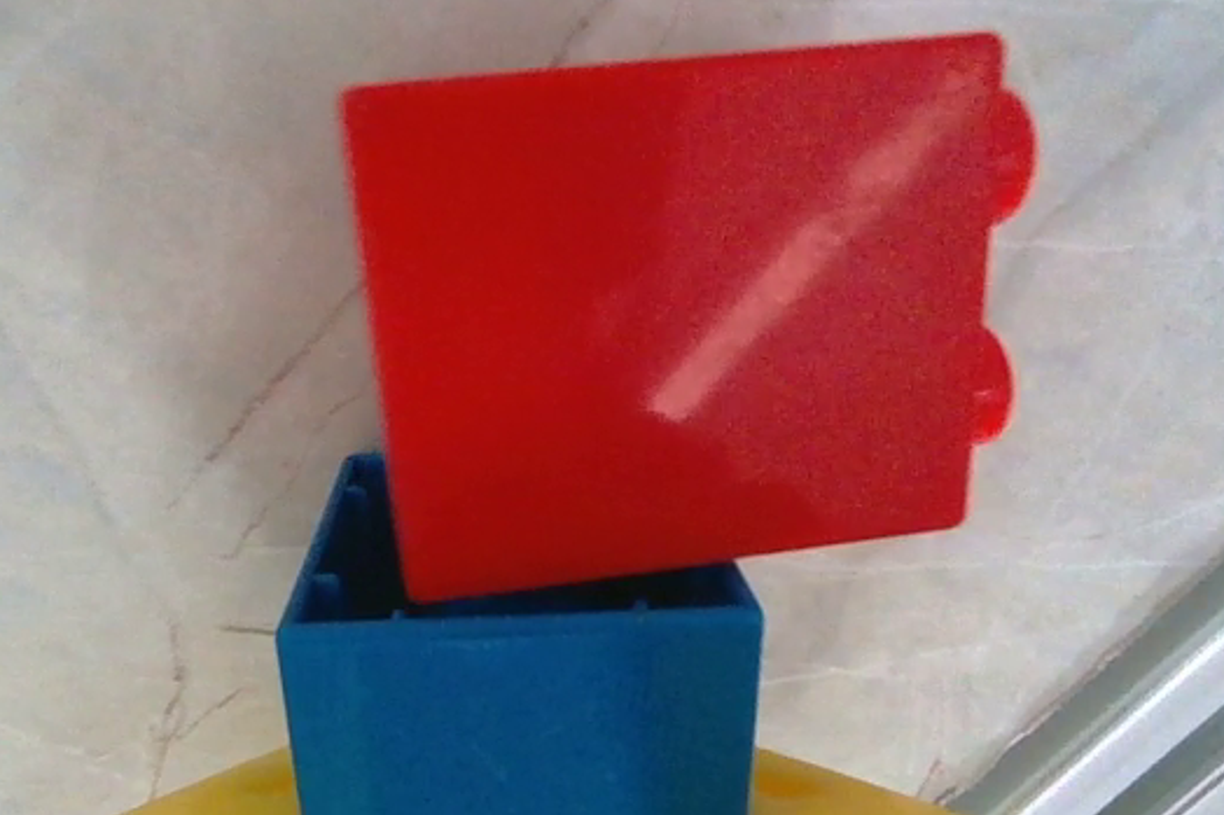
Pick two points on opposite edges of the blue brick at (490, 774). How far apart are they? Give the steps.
True size ≈ 3.2 cm
Edge pixels: (296, 761), (748, 792)
Apparent size = √((748 − 296)² + (792 − 761)²) = 453 px
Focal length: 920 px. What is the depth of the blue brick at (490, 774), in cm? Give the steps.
Depth = focal length × true size ÷ apparent size = 920 × 3.2 ÷ 453 = 6.5 cm
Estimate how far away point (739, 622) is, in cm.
6.3
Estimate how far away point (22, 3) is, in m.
0.072
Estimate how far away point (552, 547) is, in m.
0.060
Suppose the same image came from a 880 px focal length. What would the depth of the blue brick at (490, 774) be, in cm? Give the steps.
Depth = focal length × true size ÷ apparent size = 880 × 3.2 ÷ 453 = 6.2 cm
